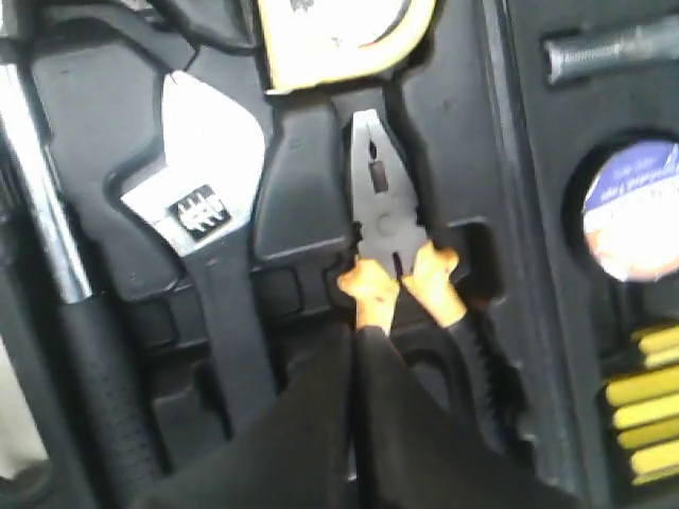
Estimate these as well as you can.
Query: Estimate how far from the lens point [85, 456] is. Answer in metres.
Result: About 0.185 m
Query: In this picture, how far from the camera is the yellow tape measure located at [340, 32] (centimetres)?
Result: About 16.6 cm
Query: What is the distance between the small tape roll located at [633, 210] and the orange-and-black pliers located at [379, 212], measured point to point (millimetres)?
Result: About 97 mm
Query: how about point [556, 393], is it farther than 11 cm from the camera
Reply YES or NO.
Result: YES
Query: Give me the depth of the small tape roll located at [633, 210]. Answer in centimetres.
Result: About 20.0 cm
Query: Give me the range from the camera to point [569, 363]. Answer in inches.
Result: About 8.1 in
